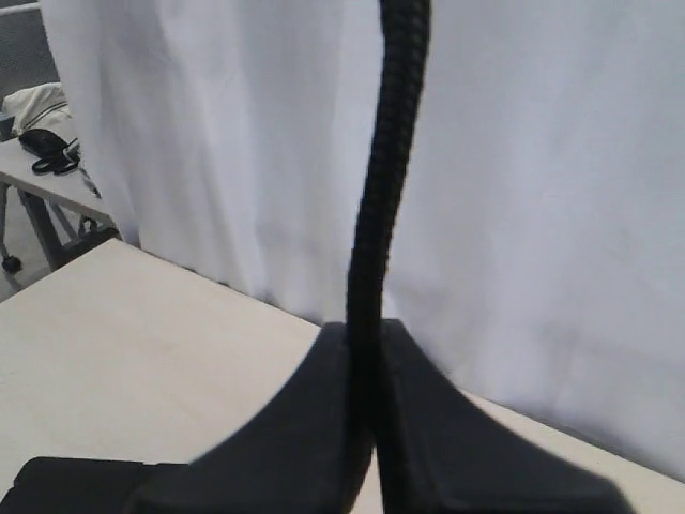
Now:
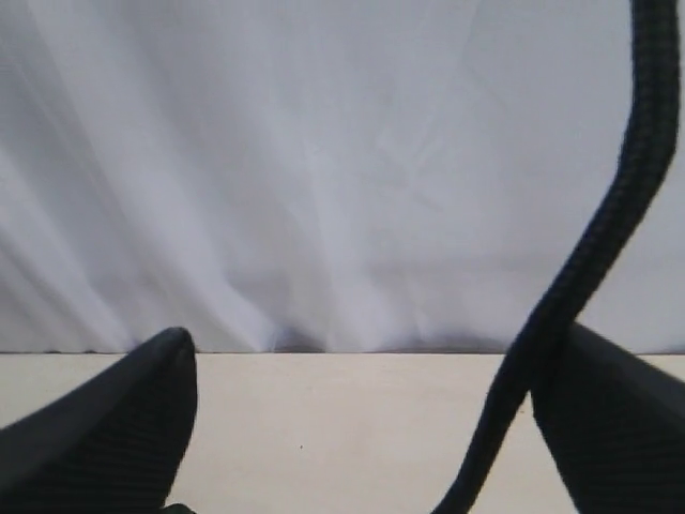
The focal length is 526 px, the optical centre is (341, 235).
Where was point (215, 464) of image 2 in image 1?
hidden
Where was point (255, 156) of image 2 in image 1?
[482, 178]
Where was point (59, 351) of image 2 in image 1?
[197, 272]
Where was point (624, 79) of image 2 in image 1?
out of view
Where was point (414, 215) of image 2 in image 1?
[620, 298]
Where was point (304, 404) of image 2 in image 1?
hidden
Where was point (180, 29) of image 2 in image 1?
[479, 37]
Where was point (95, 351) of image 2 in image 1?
[229, 285]
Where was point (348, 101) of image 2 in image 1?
[615, 163]
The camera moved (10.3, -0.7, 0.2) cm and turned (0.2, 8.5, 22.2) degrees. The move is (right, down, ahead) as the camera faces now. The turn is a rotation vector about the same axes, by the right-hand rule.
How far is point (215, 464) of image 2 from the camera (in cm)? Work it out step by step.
Match in image 1: hidden, so can't triangulate
Estimated depth ≈ 51.8 cm
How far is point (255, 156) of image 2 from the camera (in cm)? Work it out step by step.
Match in image 1: (482, 178)
Lens distortion: small
With the camera's turn undone = (482, 178) rotated by (-0.2, -8.5, -22.2) degrees = (372, 148)
Disparity in x = 372 - 255 = 117 px
Pixels from centre = 372 - 341 = 31 px
Depth = (focal length * move right - pixels from centre * move ahead) / disparity = (526 * 10.3 - 31 * 0.2) / 117 = (5417.8 - 6.2) / 117 = 5411.6 / 117 = 46.3 cm
